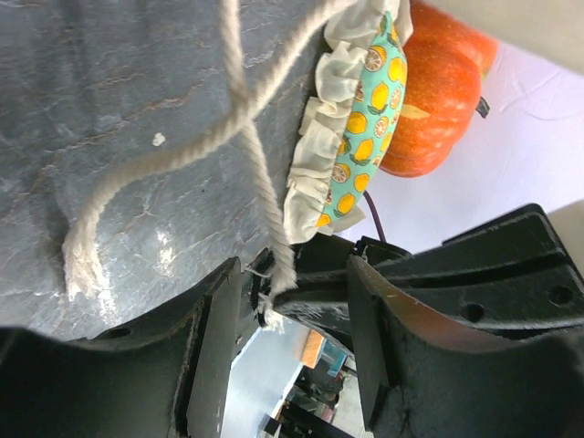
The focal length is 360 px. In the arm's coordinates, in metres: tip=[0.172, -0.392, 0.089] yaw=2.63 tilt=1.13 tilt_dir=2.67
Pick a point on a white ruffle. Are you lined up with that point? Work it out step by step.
White ruffle: at (349, 32)
Where the gripper would land if lowered straight down: (141, 208)
Offset right in the image ≈ 0.211 m
Offset up in the image ≈ 0.015 m
Image right, in the arm's axes = (cos(yaw), sin(yaw)) = (cos(2.63), sin(2.63)) = (-0.872, 0.490)
Image up, in the arm's axes = (-sin(yaw), cos(yaw)) = (-0.490, -0.872)
Move = offset right × image right + offset up × image up = 0.211 × (-0.872, 0.490) + 0.015 × (-0.490, -0.872) = (-0.191, 0.090) m
Goal = tip + move = (0.172, -0.392) + (-0.191, 0.090) = (-0.019, -0.302) m
Length of the move = √((-0.191)² + 0.090²) = 0.211 m
Lined up (within 0.02 m)? 0.211 ≥ 0.02, so no
